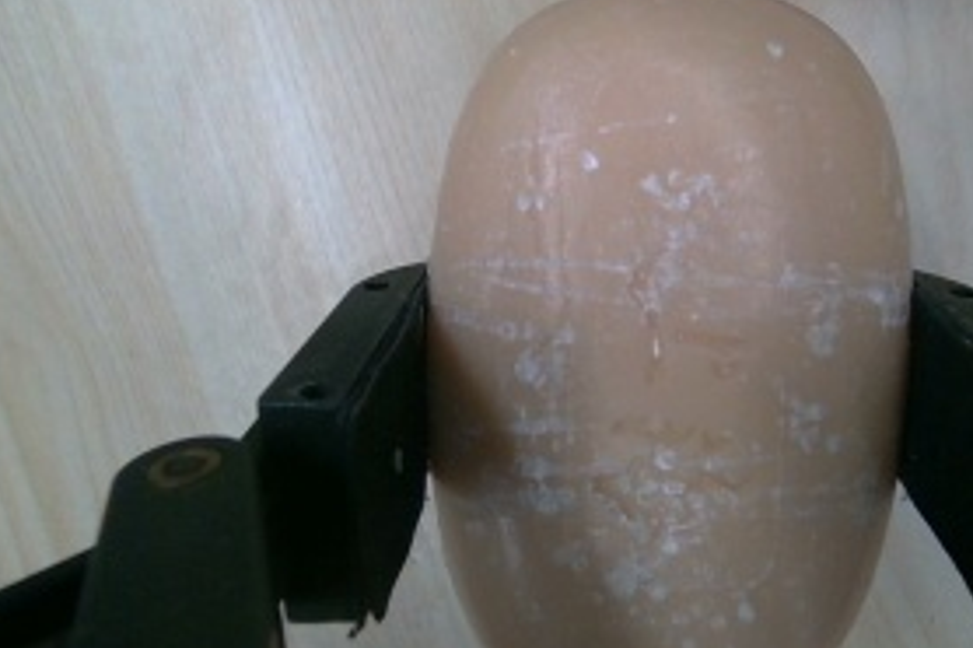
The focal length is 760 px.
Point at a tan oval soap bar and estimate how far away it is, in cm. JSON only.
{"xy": [670, 260], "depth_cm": 7.3}
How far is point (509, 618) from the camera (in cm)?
7.9
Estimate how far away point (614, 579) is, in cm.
7.5
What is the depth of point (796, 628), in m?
0.077
